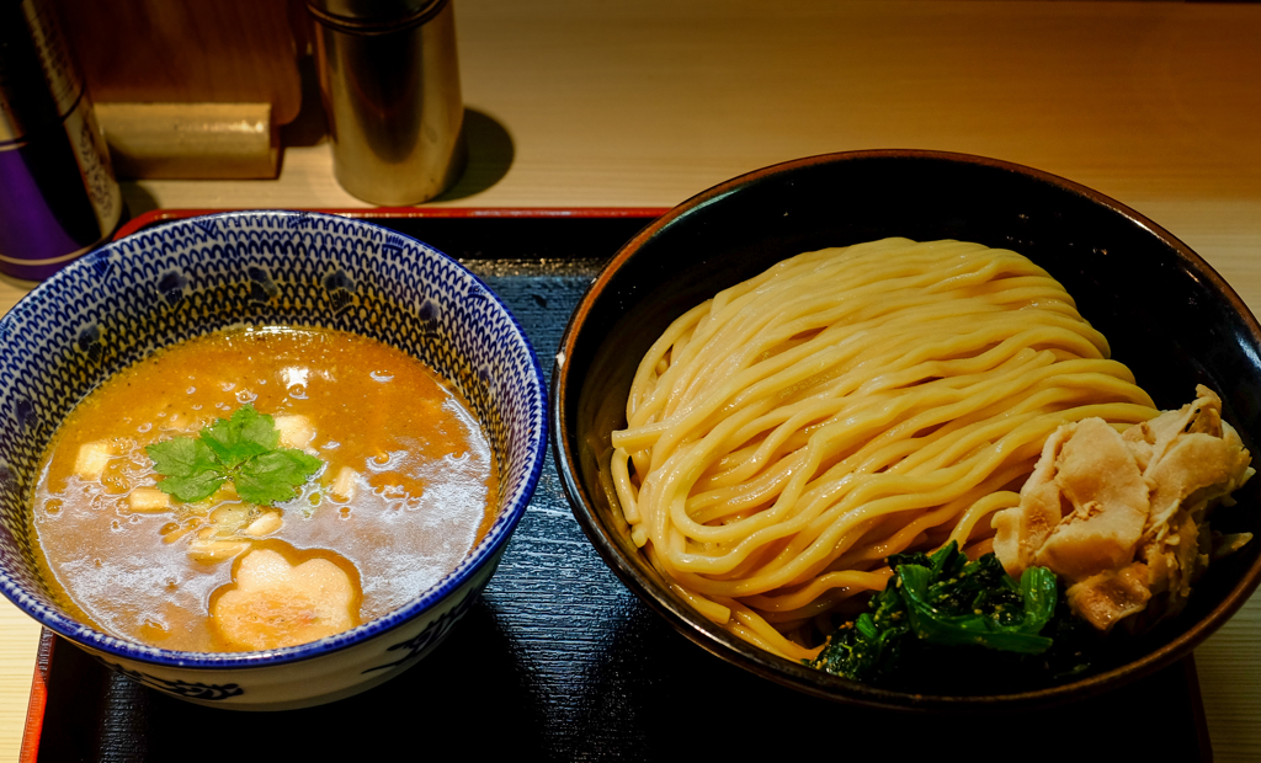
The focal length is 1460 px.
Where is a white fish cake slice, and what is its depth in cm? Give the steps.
Position in the image: (283, 602)
Edges: (211, 611), (357, 596)
Size in pixels = √((357 − 211)² + (611 − 596)²) = 147 px
Physical size ≈ 4.0 cm
Distance from the camera = focal length × physical size / size in pixels = 1460 × 4.0 / 147 = 39.7 cm
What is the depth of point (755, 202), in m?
0.46
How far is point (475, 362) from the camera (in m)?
0.43
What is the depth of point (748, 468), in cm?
42.9
